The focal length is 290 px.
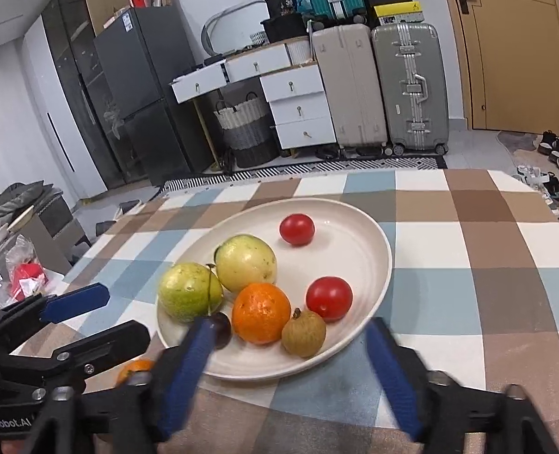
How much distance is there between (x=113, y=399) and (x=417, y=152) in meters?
1.653

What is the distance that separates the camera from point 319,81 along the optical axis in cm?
138.0

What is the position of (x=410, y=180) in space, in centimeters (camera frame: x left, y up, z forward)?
(-15.9, 5.9, 31.8)

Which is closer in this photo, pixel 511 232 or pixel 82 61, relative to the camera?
pixel 511 232

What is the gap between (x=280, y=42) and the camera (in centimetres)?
132.4

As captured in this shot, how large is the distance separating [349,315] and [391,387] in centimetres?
10.7

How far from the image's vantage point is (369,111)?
4.577ft

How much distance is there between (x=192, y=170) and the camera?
6.669ft

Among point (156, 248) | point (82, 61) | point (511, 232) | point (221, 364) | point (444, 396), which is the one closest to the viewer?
point (444, 396)

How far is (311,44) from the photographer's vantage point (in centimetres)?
128.9

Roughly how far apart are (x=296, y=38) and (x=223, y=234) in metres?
1.465

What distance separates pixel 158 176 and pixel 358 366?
2.319 m

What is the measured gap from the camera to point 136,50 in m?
1.505

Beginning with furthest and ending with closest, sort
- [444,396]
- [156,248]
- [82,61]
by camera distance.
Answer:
1. [82,61]
2. [156,248]
3. [444,396]

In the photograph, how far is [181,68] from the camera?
1.806m

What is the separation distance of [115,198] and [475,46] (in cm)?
325.4

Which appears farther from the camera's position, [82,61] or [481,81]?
[82,61]

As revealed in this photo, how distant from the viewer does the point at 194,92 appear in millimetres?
1603

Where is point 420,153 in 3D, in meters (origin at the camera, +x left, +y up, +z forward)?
(-0.777, 0.422, 1.400)

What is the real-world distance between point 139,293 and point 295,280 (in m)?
0.182

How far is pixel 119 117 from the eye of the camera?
6.684 feet

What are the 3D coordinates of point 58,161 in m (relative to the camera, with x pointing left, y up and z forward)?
(2.672, 0.867, 2.596)
